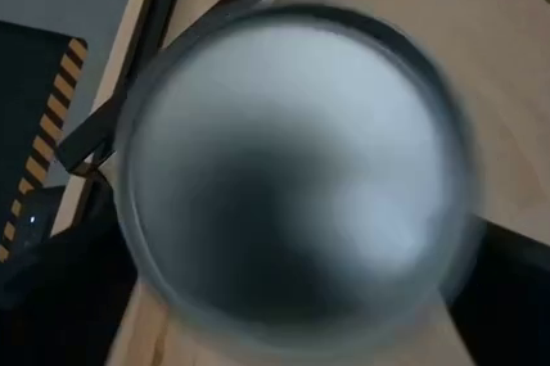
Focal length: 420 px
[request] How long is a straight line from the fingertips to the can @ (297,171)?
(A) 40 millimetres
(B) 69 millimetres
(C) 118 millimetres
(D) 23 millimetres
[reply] A
